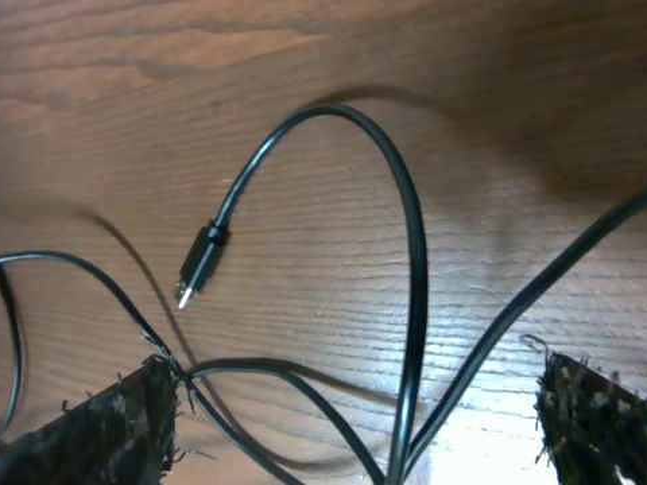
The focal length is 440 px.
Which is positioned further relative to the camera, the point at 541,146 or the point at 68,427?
the point at 541,146

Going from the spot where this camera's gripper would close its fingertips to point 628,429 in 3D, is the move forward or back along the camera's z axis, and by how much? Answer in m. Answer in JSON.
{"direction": "back", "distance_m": 0.033}

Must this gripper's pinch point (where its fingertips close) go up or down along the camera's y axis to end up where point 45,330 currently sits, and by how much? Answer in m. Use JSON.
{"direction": "down", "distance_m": 0.023}

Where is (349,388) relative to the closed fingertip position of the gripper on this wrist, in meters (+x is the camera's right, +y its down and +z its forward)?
(0.006, 0.029, 0.095)

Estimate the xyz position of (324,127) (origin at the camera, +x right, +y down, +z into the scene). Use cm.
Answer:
(0.1, -4.8, 18.0)

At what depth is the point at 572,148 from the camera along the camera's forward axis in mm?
138

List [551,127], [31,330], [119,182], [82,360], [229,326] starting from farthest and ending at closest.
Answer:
[31,330], [82,360], [119,182], [229,326], [551,127]

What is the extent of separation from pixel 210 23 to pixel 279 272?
118 mm

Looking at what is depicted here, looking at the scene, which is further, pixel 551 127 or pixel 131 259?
pixel 131 259

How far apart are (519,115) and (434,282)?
2.63 inches

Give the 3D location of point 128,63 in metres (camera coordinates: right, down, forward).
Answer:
(-0.100, -0.092, 0.229)

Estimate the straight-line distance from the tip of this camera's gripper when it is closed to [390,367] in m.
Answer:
0.089

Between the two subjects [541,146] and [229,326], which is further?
[229,326]

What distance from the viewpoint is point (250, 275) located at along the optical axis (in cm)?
20.8

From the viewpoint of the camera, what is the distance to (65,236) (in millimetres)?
271

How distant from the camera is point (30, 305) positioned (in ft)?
0.976

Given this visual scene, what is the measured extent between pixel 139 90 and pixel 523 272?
20.2 centimetres

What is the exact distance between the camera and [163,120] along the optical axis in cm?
22.2

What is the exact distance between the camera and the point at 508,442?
0.525 feet

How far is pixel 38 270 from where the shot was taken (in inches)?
11.35

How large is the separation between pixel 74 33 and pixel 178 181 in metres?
0.108

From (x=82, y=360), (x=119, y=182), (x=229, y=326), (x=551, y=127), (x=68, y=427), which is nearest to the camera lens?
(x=68, y=427)

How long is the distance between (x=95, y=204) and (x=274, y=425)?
158mm

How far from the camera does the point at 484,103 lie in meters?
0.150

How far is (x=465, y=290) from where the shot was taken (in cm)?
16.1

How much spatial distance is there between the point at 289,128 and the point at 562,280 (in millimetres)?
122

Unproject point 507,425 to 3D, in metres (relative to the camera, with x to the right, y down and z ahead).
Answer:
(0.069, 0.068, 0.160)
